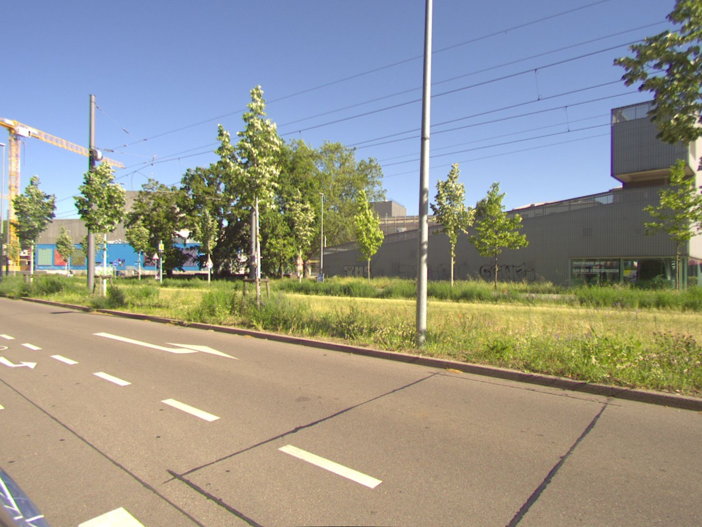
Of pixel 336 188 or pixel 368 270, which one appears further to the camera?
pixel 336 188

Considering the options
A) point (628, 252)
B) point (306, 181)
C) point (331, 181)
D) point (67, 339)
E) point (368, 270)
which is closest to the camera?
point (67, 339)

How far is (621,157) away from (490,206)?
10.1m

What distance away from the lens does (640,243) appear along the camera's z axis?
31.5 meters

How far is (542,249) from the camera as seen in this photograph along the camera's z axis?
36.2m

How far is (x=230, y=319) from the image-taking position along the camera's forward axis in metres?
10.7

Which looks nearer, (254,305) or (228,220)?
(254,305)

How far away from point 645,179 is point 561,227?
7.08 meters

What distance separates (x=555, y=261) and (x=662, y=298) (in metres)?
22.8

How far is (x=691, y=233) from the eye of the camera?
2557 cm

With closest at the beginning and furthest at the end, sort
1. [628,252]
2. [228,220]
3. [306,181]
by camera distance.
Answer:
[628,252] → [306,181] → [228,220]

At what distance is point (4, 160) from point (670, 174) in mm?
40680

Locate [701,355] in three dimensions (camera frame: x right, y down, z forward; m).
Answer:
(4.51, 1.16, 5.69)

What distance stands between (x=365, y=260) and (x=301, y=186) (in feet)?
56.2

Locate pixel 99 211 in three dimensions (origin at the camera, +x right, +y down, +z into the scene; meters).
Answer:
(-10.22, -2.07, 17.64)

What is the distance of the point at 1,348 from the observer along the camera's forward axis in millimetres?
8191

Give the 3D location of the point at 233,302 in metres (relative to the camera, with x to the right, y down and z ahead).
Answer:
(-3.23, 1.04, 11.97)

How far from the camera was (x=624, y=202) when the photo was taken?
32.2 metres

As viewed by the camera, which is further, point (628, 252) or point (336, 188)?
point (336, 188)

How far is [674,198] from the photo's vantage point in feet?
87.6

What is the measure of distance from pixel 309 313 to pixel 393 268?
35009mm

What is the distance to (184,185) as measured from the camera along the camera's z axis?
61254mm

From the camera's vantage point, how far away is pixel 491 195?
33681mm
